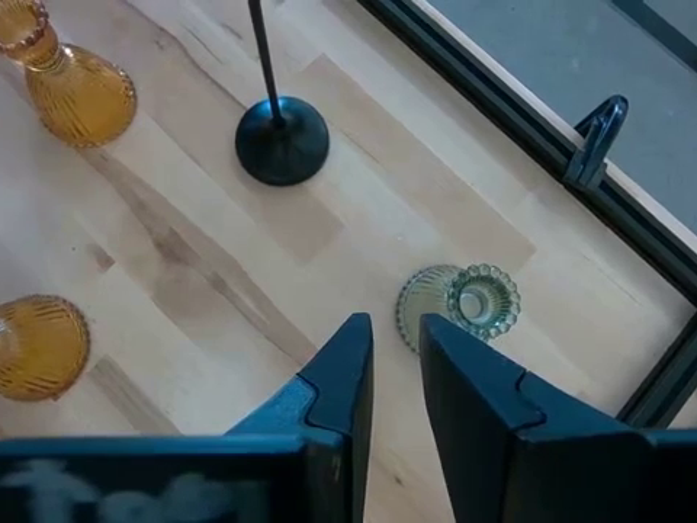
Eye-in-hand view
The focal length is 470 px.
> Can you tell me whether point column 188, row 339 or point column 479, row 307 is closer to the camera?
point column 479, row 307
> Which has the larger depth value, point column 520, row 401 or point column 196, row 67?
point column 196, row 67
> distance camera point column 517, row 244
0.34 m
